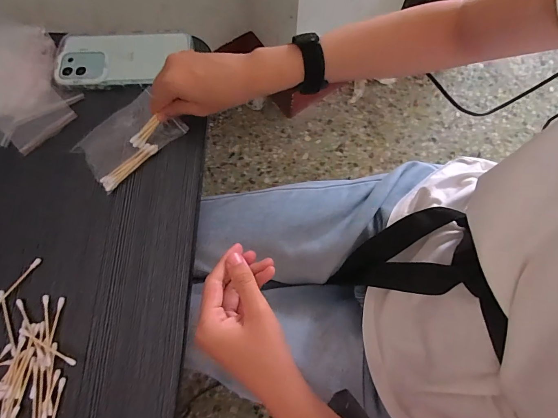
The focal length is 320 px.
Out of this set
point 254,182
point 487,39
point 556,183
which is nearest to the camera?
point 556,183

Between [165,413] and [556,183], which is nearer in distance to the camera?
[556,183]

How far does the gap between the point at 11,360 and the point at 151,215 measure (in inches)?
7.71

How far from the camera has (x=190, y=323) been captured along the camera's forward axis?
37.2 cm

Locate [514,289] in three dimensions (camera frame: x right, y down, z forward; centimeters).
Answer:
(20.3, 6.9, 27.5)

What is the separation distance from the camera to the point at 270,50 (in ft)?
1.063

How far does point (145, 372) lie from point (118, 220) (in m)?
0.163

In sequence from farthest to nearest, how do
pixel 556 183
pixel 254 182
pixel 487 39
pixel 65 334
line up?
pixel 254 182, pixel 65 334, pixel 487 39, pixel 556 183

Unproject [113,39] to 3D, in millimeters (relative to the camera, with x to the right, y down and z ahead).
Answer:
(-211, -217, 407)

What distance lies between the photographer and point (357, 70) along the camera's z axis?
0.349 meters

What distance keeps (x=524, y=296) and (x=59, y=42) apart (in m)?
0.587

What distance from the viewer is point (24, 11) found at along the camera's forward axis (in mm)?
482

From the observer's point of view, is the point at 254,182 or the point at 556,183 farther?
the point at 254,182

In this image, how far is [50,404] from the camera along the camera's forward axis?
1.012 ft

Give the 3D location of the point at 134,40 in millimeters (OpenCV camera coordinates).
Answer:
(-182, -213, 402)

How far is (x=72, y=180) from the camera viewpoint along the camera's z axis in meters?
0.374

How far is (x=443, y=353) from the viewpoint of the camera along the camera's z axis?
1.063 feet

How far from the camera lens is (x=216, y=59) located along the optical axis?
12.48 inches

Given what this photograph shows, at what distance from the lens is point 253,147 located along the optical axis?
0.916 metres

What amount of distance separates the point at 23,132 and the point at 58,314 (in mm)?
221

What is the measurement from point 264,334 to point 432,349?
0.196 metres

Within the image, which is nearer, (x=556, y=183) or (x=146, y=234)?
(x=556, y=183)

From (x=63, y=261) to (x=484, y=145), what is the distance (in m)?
1.001
